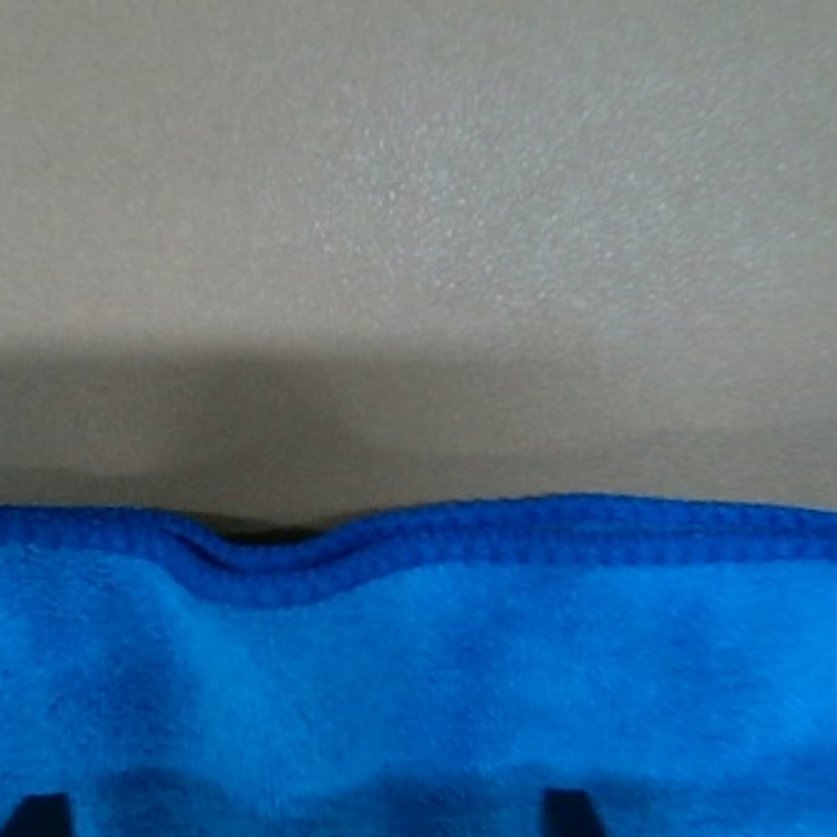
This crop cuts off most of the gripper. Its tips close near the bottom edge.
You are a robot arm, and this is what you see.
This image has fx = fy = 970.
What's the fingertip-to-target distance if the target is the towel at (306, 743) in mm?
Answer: 21 mm
